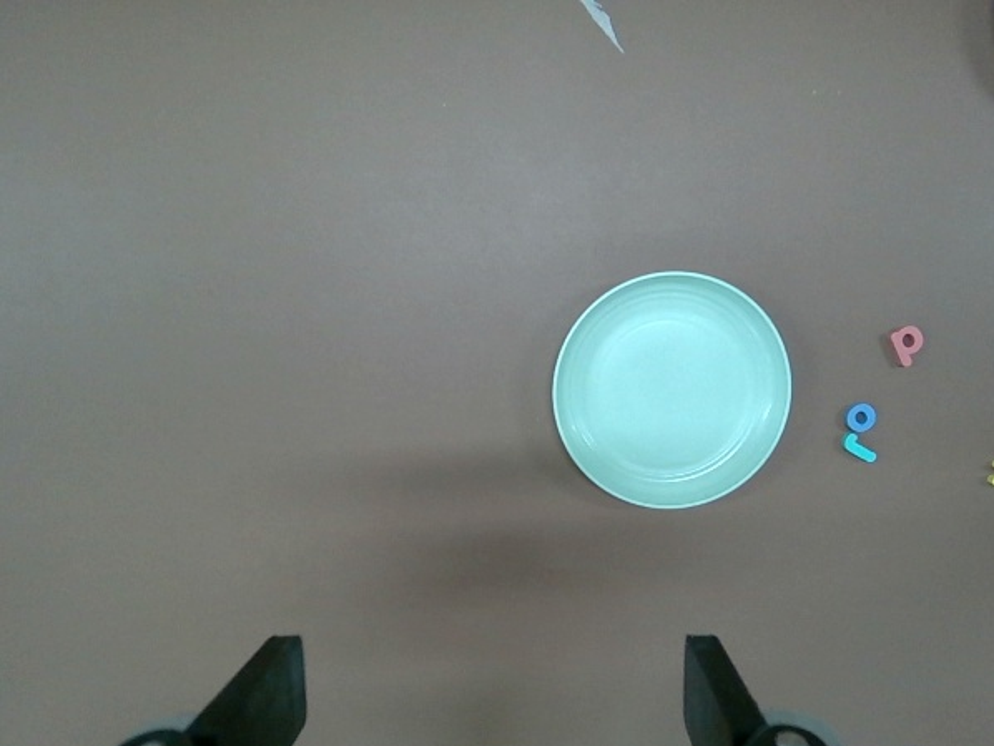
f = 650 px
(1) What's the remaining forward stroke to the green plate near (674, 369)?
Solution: 39.2 cm
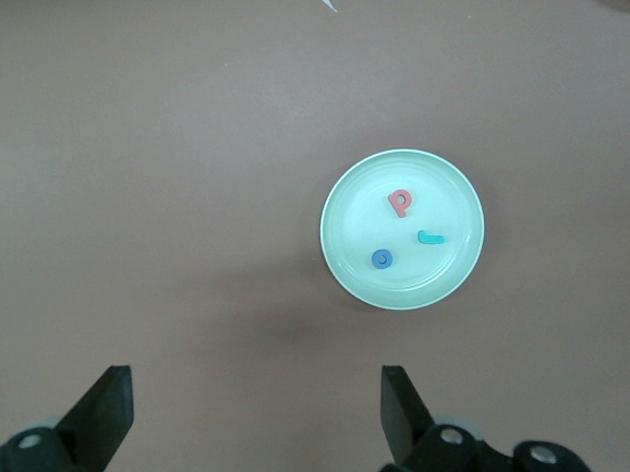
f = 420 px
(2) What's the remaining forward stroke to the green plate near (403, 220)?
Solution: 37.0 cm
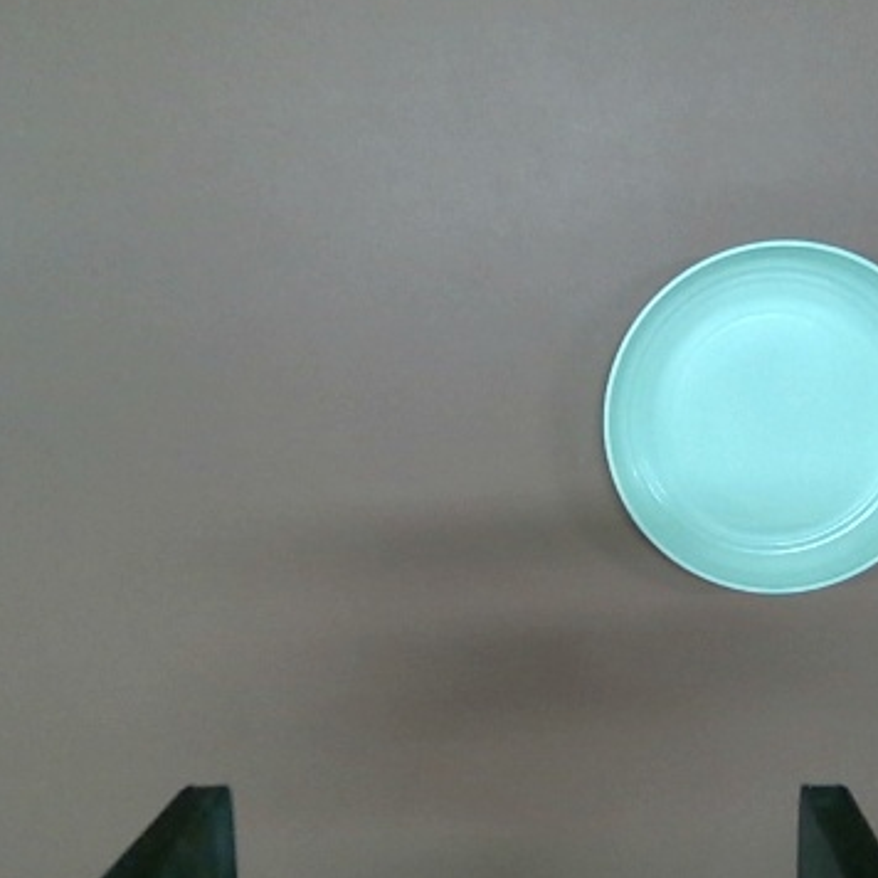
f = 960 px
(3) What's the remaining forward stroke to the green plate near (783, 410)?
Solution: 39.2 cm
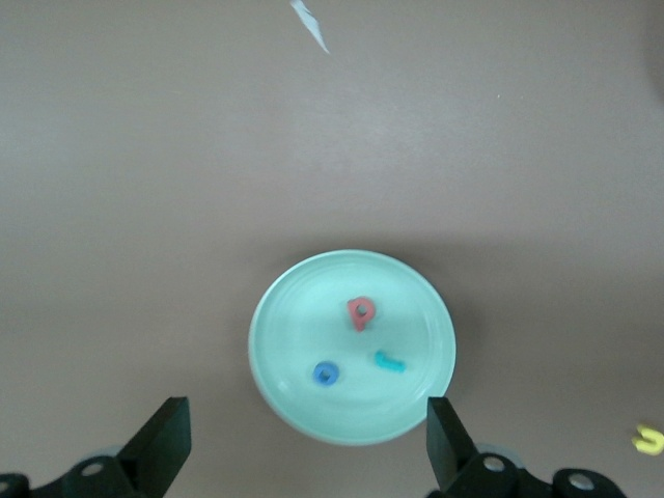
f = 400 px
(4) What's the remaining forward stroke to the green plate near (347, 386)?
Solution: 24.3 cm
